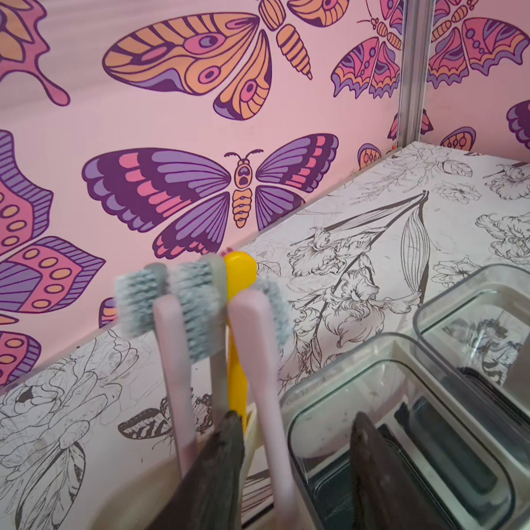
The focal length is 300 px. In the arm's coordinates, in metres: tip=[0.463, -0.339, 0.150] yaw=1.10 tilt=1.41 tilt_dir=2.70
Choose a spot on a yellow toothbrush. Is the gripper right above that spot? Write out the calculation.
Yellow toothbrush: pixel (242, 267)
Spot straight below the gripper: (297, 428)
Gap right in the image: about -0.012 m
Gap up in the image: about 0.029 m
Image right, in the arm's axes = (cos(yaw), sin(yaw)) = (cos(1.10), sin(1.10)) = (0.454, 0.891)
Image up, in the arm's axes = (-sin(yaw), cos(yaw)) = (-0.891, 0.454)
Move = gap right * image right + gap up * image up = -0.012 * (0.454, 0.891) + 0.029 * (-0.891, 0.454) = (-0.031, 0.002) m
Target = tip + move = (0.463, -0.339) + (-0.031, 0.002) = (0.432, -0.337) m
Distance to move = sqrt((-0.031)^2 + 0.002^2) = 0.031 m
Lined up (within 0.02 m)? 0.031 >= 0.02, so no
